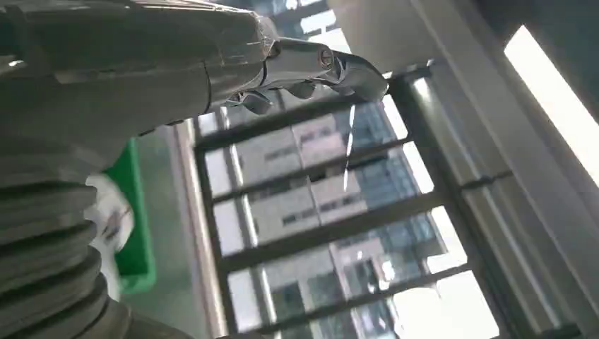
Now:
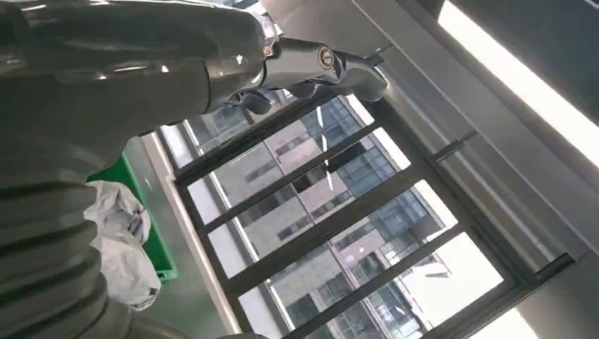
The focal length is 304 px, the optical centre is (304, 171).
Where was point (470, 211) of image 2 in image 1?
[483, 254]
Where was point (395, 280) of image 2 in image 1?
[386, 298]
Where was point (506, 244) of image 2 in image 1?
[511, 295]
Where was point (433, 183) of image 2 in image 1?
[451, 213]
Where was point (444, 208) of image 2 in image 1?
[455, 240]
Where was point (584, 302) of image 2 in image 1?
out of view
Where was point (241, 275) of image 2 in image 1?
[236, 256]
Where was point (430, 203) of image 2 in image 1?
[440, 228]
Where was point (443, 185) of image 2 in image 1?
[461, 217]
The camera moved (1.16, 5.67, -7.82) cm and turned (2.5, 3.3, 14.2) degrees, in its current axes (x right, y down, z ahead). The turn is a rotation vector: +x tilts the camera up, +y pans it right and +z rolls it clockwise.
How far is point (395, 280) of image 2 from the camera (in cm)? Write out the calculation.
In image 1: (386, 298)
Lens distortion: small
Without the rotation = (386, 298) rotated by (-2.5, -3.3, -14.2) degrees = (399, 289)
Parallax in y = 289 - 280 = 9 px, too small to triangulate
Depth ~ 249.4 cm
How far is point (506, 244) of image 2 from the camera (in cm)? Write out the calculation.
In image 1: (511, 295)
Lens distortion: small
Without the rotation = (511, 295) rotated by (-2.5, -3.3, -14.2) degrees = (514, 254)
Parallax in y = 254 - 244 = 10 px
Pixels from centre = 254 - 171 = 83 px
Depth = (focal length * move down - pixels from centre * move ahead) / parallax = (304 * 5.67 - 83 * (-7.82)) / 10 = (1723.68 - (-649.06)) / 10 = 2372.74 / 10 = 237.3 cm
